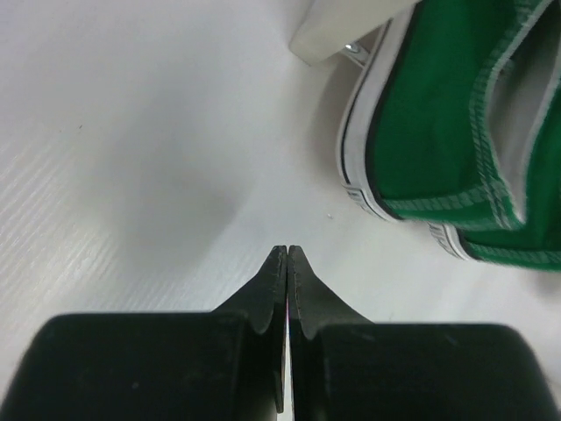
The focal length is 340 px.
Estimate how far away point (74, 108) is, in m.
0.15
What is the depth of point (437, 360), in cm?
3.1
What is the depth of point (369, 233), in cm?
22.0
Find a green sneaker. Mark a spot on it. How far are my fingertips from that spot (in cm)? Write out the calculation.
Where the fingertips would meet: at (287, 255), depth ≈ 14.9 cm
Green sneaker: at (427, 153), depth ≈ 13.6 cm
Forward = object depth - fingertip depth = 13.6 - 14.9 = -1.3 cm
Right of the fingertips ≈ 5.6 cm
Down from the fingertips ≈ -4.2 cm
Distance = sqrt(forward^2 + right^2 + down^2) = sqrt((-1.3)^2 + 5.6^2 + (-4.2)^2) = 7.1 cm
